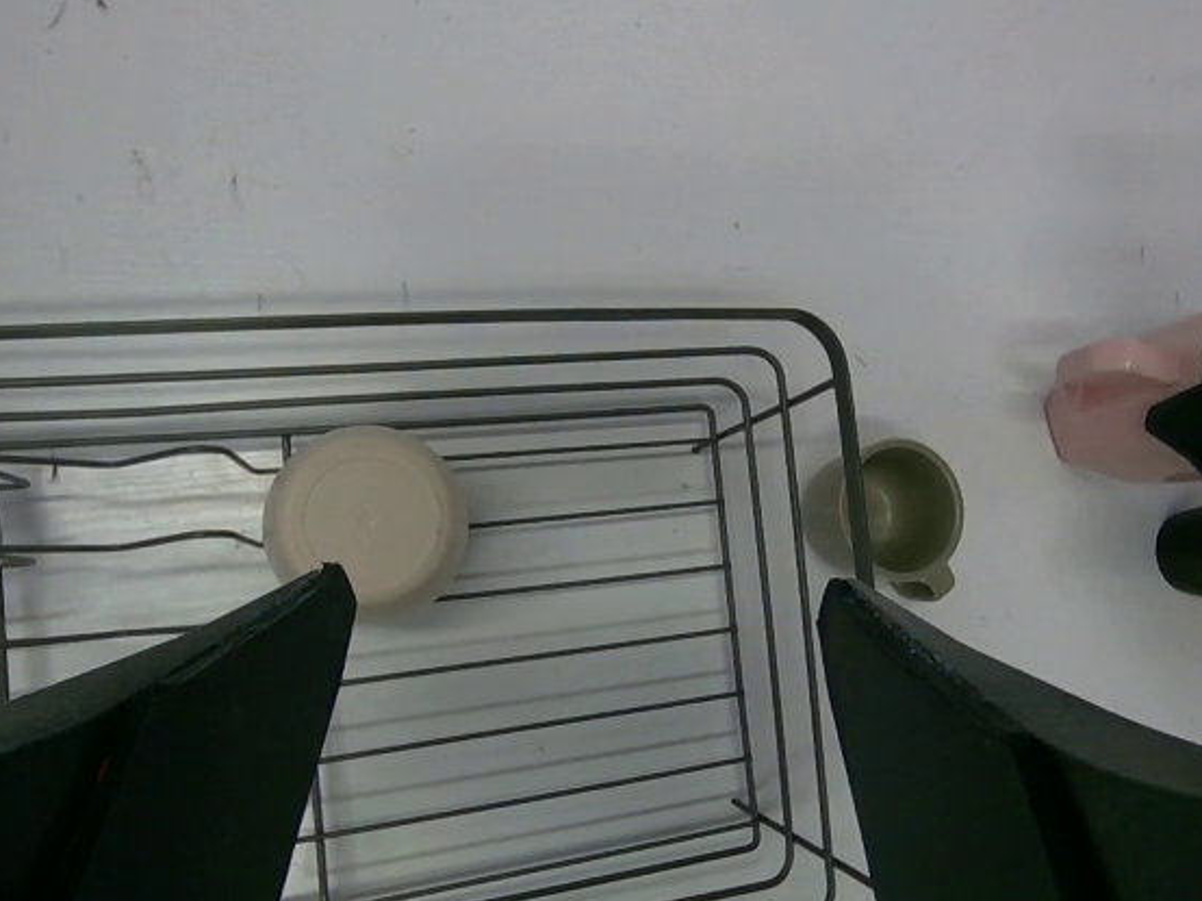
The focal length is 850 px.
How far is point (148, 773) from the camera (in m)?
0.09
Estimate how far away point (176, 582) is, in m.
0.36
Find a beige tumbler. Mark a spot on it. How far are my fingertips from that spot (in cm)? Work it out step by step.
Where the fingertips would meet: pixel (583, 593), depth ≈ 14.9 cm
Beige tumbler: pixel (367, 515), depth ≈ 25.6 cm
Ahead = object depth − fingertip depth = 25.6 − 14.9 = 10.7 cm
Right of the fingertips ≈ -6.9 cm
Down from the fingertips ≈ -1.0 cm
Total distance = √(ahead² + right² + down²) = √(10.7² + (-6.9)² + (-1.0)²) = 12.8 cm
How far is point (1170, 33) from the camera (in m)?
0.54
